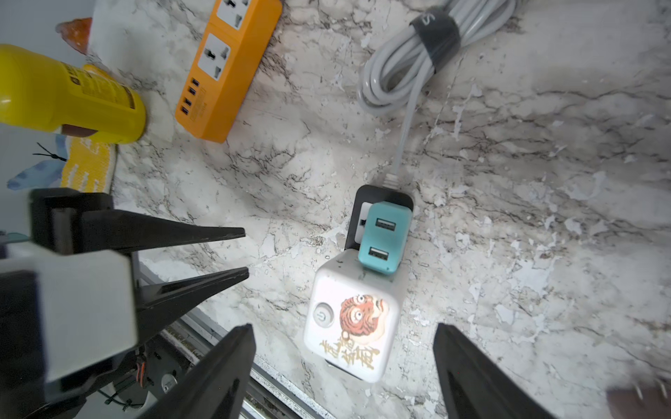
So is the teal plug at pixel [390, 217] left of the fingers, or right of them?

I'm going with right.

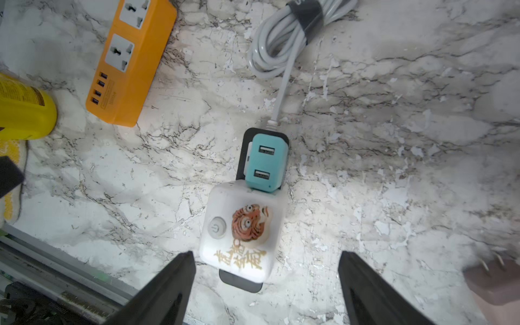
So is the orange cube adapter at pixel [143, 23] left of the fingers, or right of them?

I'm going with left.

